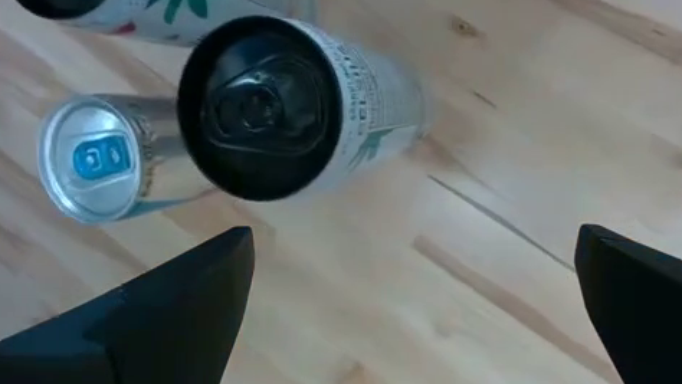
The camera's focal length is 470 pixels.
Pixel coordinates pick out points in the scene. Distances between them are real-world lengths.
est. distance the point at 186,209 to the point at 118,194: 16 centimeters.
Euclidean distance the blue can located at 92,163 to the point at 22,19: 27 centimeters.
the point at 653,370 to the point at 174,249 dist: 33 centimeters.
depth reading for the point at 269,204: 32 centimeters.
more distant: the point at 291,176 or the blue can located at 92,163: The blue can located at 92,163.
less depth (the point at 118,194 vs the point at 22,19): The point at 118,194.
